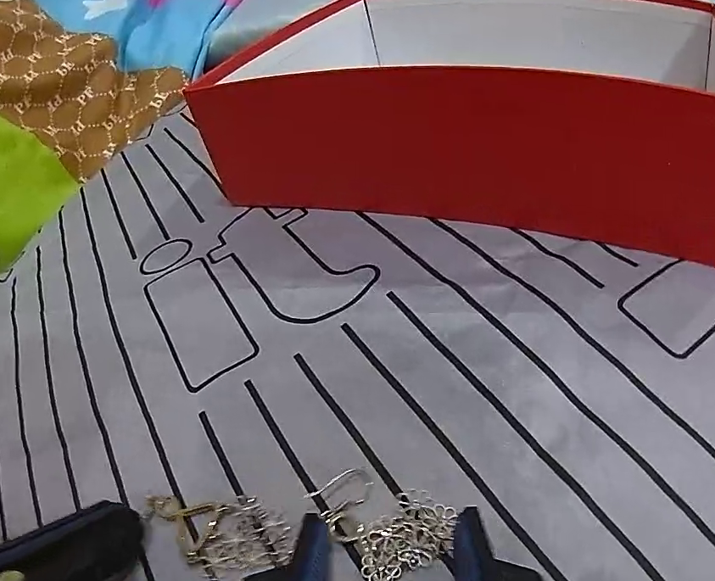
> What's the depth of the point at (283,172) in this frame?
It's about 8.9 in away.
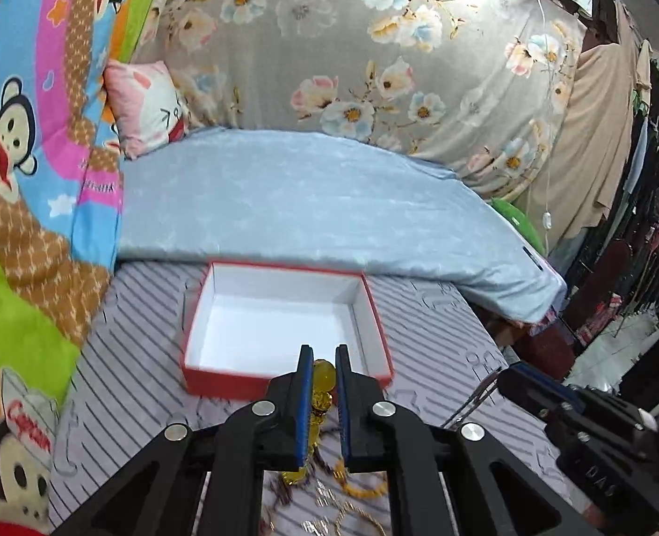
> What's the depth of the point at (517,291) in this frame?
It's about 24.9 in away.
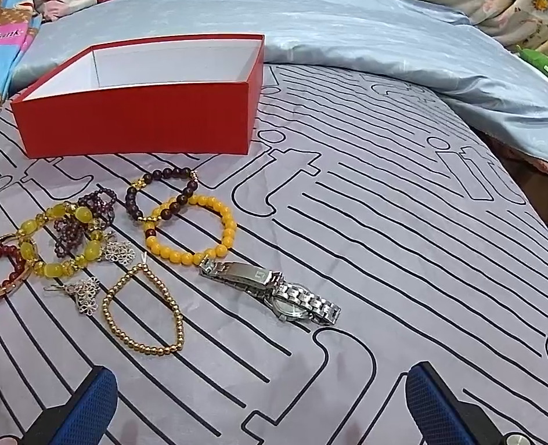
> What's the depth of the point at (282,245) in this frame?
It's about 9.1 in away.
